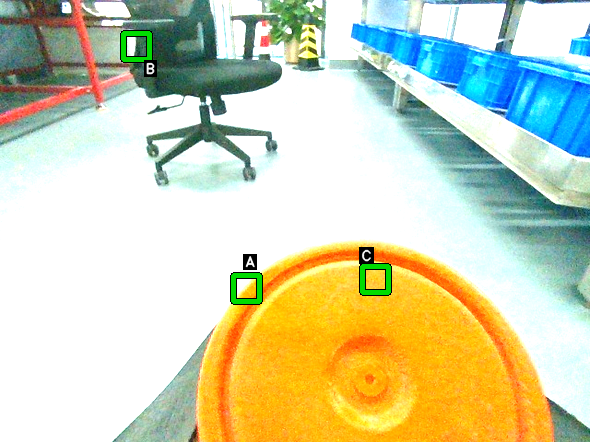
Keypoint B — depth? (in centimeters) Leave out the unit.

150.1

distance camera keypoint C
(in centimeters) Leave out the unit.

6.8

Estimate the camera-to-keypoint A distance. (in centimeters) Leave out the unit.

7.0

